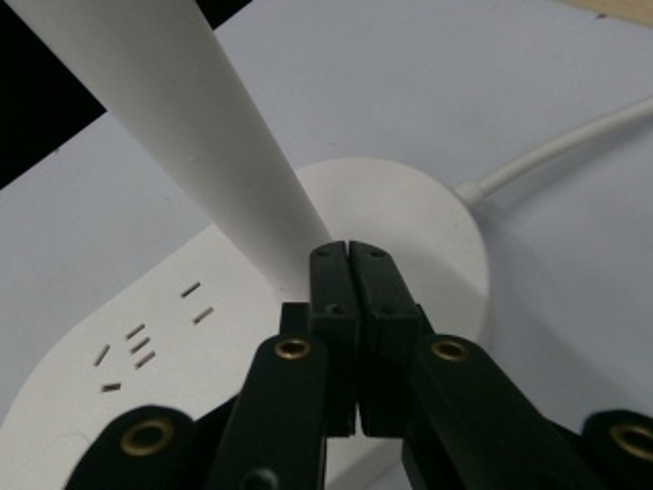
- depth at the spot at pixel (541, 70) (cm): 19.8
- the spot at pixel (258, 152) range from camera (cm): 8.7
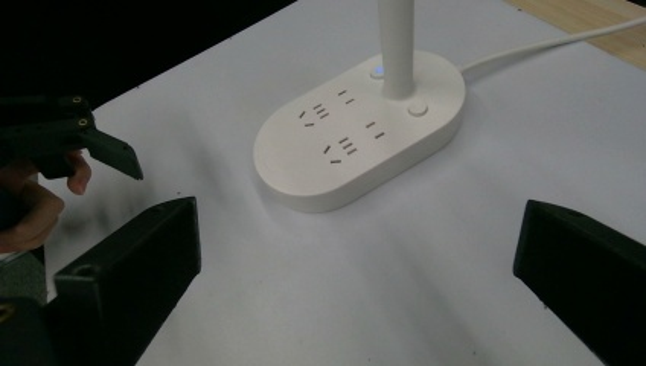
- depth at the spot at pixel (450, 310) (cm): 20.4
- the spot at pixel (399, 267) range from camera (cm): 22.5
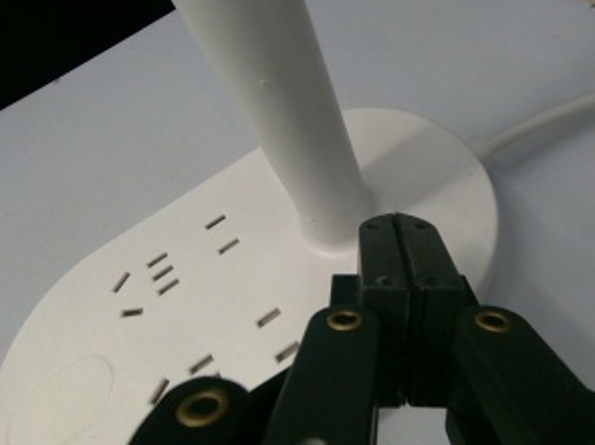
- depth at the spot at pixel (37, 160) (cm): 27.0
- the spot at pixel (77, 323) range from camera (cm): 15.9
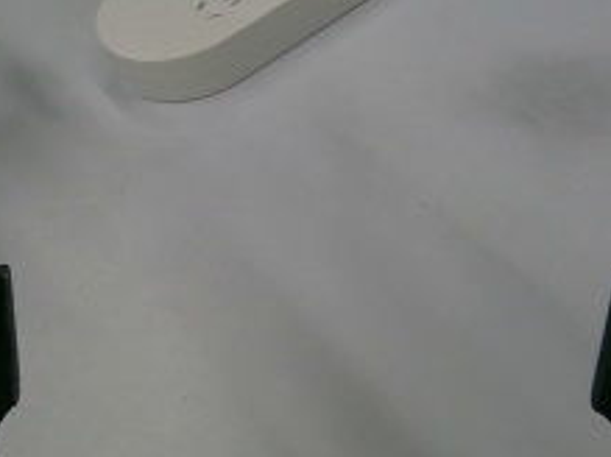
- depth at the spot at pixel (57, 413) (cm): 23.2
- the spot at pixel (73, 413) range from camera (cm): 23.1
